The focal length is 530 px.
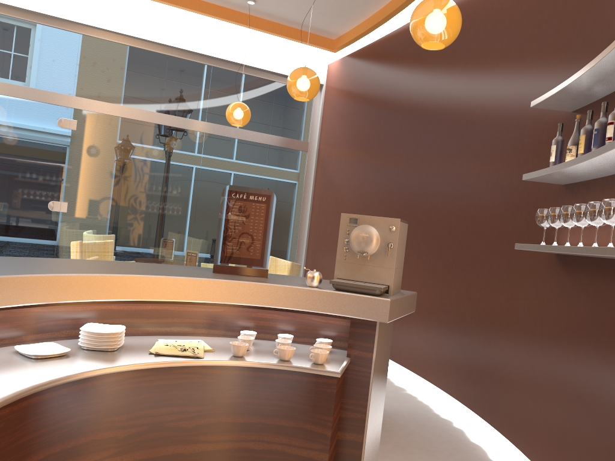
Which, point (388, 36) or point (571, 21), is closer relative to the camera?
point (571, 21)

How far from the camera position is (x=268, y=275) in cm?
263

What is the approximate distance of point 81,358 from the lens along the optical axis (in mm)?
1820

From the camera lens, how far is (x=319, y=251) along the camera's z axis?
292 inches

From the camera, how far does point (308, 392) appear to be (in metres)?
2.06

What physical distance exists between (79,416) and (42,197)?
17.4 feet

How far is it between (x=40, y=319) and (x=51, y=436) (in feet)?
1.67

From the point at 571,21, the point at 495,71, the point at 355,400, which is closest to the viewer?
the point at 355,400

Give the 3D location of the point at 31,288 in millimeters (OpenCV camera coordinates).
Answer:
(-893, 188, 1724)

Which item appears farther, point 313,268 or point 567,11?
point 313,268

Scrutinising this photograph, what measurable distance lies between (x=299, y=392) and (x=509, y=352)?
2.17m

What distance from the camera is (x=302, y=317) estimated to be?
8.04 feet

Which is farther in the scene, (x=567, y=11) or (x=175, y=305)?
(x=567, y=11)

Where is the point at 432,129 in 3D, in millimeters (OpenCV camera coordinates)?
(1243, -1005, 5287)

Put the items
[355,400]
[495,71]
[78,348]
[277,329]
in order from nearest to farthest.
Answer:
[78,348]
[355,400]
[277,329]
[495,71]

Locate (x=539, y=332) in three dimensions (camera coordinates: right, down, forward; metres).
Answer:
(1.45, 0.64, 3.32)

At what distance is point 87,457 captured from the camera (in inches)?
68.2

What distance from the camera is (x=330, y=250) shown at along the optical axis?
7.15m

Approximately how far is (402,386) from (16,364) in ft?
12.8

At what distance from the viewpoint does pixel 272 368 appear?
2062mm

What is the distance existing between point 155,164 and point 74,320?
199 inches

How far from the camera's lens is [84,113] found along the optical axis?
255 inches

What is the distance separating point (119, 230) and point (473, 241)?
4.40 metres
